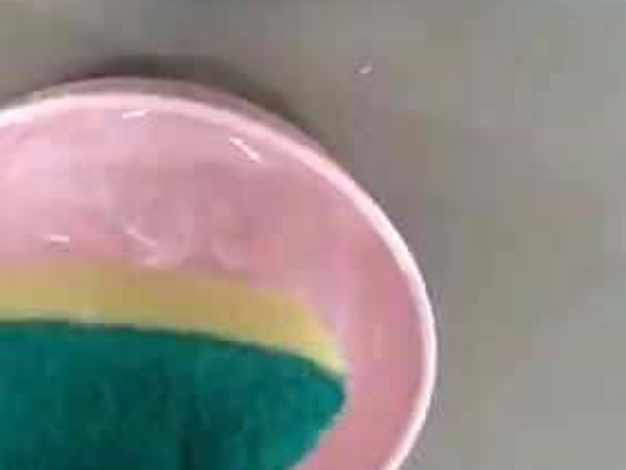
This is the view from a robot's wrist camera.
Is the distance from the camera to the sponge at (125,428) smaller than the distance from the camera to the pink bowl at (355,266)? yes
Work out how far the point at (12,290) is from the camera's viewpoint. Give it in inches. 4.9in
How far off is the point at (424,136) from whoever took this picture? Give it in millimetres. 227mm
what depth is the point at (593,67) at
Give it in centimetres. 22.1cm
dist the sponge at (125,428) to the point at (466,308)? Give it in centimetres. 15.2cm
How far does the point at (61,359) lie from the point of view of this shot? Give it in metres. 0.118m
